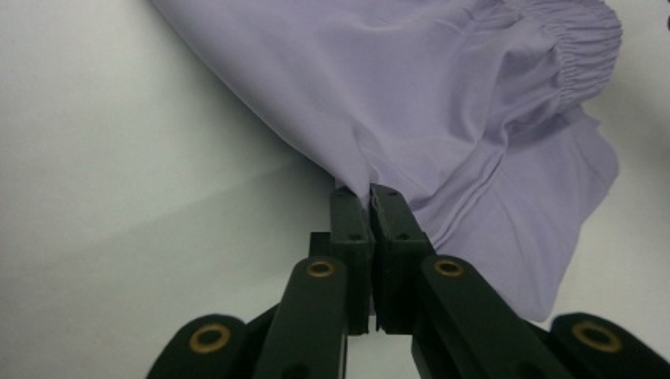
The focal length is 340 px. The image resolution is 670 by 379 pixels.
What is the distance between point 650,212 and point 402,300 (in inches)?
8.80

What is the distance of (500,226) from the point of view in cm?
16.1

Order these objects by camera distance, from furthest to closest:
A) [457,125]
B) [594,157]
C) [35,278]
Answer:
[594,157], [457,125], [35,278]

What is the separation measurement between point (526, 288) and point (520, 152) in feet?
0.234

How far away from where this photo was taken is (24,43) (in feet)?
0.478

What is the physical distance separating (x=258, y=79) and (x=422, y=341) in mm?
88

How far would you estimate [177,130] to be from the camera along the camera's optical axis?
0.491ft

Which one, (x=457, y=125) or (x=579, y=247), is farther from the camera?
(x=579, y=247)

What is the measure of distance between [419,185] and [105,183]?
0.404 ft

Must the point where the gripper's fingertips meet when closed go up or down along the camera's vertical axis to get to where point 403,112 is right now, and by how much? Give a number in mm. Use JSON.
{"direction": "up", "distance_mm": 41}

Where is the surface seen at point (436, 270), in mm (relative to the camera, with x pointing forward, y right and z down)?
(70, 21, 17)

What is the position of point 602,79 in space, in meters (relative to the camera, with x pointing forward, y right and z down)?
(0.176, 0.140, -0.057)

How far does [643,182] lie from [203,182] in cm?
26.6

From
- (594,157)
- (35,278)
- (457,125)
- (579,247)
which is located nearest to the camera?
(35,278)

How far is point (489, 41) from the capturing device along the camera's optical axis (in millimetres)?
168

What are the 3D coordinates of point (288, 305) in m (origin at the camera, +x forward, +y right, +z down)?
(0.060, -0.008, 0.021)

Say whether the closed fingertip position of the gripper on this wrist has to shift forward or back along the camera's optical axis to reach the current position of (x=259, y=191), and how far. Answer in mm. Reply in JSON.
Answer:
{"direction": "forward", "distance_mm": 37}

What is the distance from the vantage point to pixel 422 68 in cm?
16.8

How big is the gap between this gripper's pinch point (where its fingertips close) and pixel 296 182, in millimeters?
52

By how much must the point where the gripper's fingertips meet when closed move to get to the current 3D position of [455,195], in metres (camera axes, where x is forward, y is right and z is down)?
(0.036, 0.043, -0.004)

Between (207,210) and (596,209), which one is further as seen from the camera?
(596,209)

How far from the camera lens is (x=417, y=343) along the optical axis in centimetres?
7.4

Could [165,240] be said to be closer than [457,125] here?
Yes

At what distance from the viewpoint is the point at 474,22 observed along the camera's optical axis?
0.175 meters

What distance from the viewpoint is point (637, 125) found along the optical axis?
23.9 centimetres

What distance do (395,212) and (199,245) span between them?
0.279ft

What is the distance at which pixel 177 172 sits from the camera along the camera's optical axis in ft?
0.470
